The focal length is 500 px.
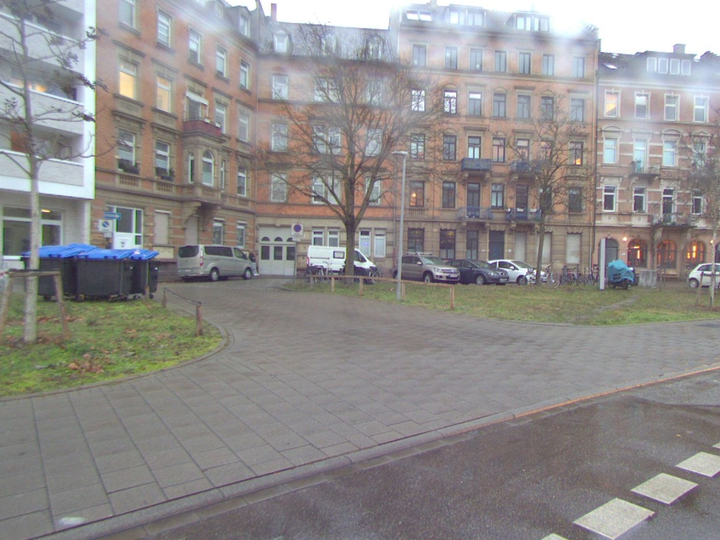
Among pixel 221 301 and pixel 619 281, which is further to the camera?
pixel 619 281

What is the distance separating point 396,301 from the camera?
15.1 metres

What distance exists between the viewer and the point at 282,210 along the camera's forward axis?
123 ft

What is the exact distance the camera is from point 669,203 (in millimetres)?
40240

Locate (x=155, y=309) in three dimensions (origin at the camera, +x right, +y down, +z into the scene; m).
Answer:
(-4.93, 0.93, 12.58)

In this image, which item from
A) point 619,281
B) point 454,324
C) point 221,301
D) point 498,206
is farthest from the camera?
point 498,206

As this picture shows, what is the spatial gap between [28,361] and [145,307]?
6.60 metres

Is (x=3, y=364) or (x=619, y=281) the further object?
(x=619, y=281)

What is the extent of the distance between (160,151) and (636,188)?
114ft

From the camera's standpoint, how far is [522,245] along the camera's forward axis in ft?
126

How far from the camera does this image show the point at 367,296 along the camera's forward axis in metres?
16.7

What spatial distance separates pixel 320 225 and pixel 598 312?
26042 mm

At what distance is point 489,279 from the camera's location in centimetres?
2475

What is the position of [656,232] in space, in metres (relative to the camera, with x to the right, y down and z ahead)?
(23.78, -2.88, 38.43)

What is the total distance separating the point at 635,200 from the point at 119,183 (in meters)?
36.5

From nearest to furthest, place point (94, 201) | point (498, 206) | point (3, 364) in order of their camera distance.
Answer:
point (3, 364) < point (94, 201) < point (498, 206)

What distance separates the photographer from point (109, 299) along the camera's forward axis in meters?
14.8

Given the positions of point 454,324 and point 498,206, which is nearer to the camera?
point 454,324

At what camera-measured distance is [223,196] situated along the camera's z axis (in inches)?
1357

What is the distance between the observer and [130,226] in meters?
27.9

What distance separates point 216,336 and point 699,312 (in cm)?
1360

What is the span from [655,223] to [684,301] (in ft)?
79.8

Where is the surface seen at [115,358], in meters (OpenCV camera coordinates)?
(-3.23, 1.13, 6.93)
